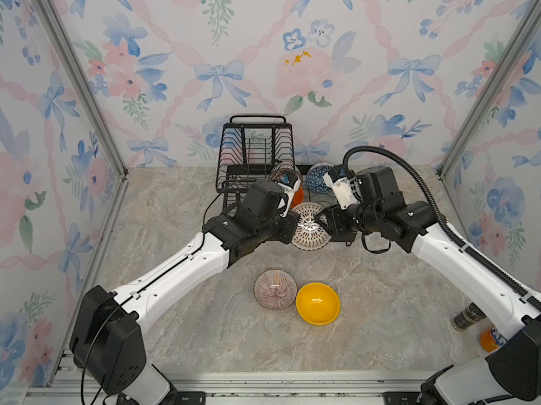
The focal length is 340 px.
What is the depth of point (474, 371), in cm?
54.7
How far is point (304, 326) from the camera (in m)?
0.870
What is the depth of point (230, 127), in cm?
102.4
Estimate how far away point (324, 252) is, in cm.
102.2
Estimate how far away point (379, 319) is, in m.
0.892
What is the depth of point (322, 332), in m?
0.868
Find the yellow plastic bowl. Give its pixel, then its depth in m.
(318, 303), 0.878 m
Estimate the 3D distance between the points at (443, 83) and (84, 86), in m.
1.057
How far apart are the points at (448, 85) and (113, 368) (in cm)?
110.9
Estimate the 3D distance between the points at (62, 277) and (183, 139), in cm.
55.9
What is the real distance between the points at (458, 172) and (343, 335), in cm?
74.4
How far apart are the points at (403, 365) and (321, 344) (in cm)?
20.2
